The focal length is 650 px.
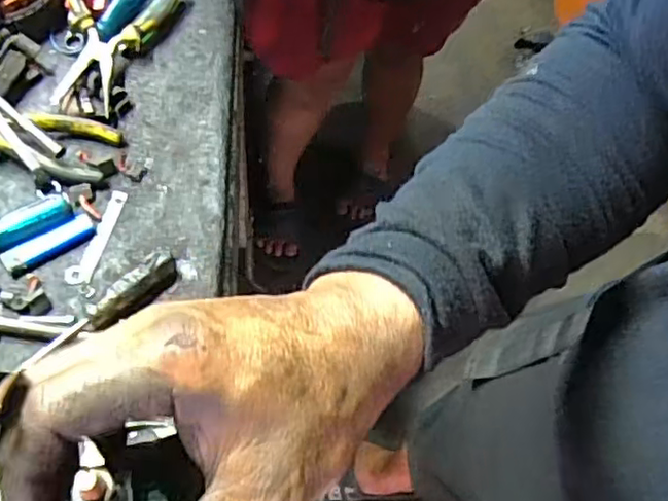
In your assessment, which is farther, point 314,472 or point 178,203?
point 178,203

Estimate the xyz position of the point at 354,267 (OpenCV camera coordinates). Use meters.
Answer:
(0.008, 0.007, 0.283)

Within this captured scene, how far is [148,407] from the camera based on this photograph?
20.7 cm

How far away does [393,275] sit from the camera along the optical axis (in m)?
0.27

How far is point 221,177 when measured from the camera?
0.59 meters

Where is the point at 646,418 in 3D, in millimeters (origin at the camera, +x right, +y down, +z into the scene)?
(146, 78, 333)

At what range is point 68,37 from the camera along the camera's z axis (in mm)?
612

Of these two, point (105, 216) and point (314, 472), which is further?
point (105, 216)

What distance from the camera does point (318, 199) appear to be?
1506 millimetres

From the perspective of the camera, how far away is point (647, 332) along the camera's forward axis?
0.35 meters

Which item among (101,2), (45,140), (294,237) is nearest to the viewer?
(45,140)

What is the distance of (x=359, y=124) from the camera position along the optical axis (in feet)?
4.81

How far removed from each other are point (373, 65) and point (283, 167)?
28.9 centimetres

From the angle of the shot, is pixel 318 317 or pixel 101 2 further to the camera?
pixel 101 2

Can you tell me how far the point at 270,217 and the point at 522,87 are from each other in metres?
1.13

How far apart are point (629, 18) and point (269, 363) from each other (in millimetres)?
256

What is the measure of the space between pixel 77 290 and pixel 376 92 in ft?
3.31

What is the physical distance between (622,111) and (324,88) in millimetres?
858

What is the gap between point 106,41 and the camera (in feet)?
1.98

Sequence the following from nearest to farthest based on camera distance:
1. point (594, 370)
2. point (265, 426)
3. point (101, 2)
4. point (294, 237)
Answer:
point (265, 426)
point (594, 370)
point (101, 2)
point (294, 237)

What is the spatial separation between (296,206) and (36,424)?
1.30 metres

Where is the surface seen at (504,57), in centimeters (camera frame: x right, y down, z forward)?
(53.3, -61.2, 208.5)

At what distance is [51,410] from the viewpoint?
0.20m
